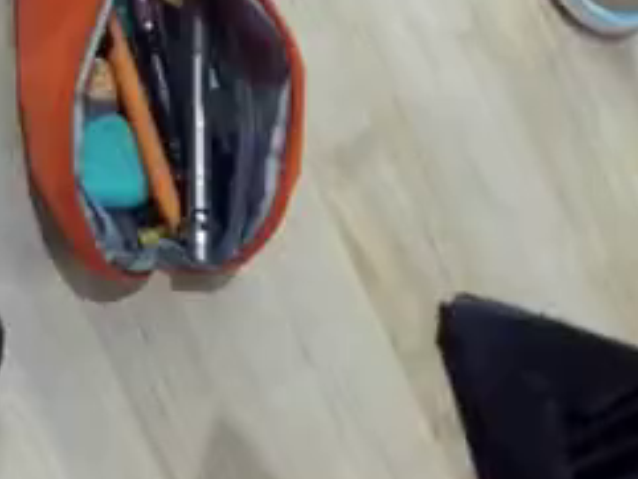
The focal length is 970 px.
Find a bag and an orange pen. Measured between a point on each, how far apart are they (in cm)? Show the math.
Bag: pixel (157, 46), depth ≈ 44.5 cm
Orange pen: pixel (133, 96), depth ≈ 42.8 cm
Difference across the image ≈ 2.8 cm
Depth difference = 44.5 - 42.8 = 1.7 cm
Straight-line distance = √(difference across the image² + depth difference²) = √(2.8² + 1.7²) = 3.3 cm
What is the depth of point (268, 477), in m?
0.468
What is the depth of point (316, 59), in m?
0.509
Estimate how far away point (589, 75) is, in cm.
55.9
